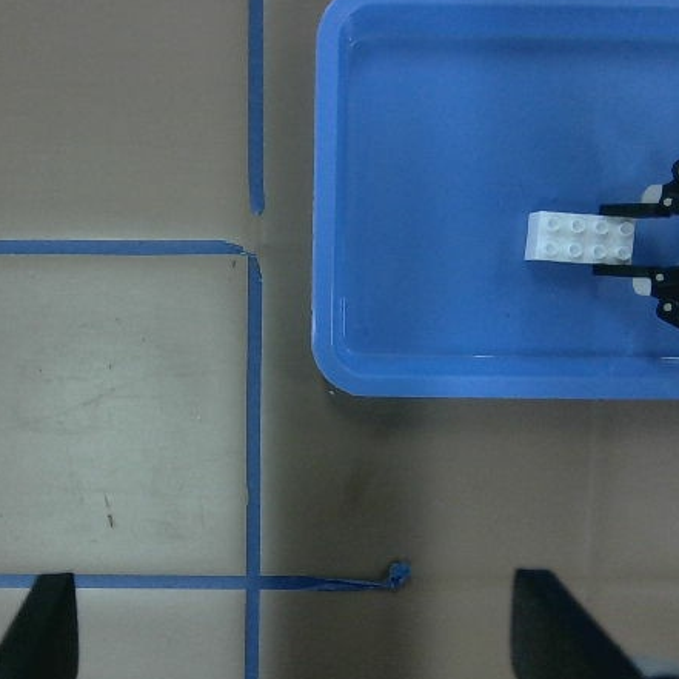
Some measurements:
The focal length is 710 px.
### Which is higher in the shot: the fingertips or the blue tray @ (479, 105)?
In the shot, the blue tray @ (479, 105) appears higher than the fingertips.

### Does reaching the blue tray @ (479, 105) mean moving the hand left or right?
Pretty sure it's right.

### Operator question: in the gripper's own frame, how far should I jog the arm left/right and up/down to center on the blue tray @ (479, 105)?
Go 149 mm right and 170 mm up.

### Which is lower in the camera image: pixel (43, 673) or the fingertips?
In the camera image, pixel (43, 673) appears lower than the fingertips.

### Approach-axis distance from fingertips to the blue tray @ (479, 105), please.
Around 344 mm forward.

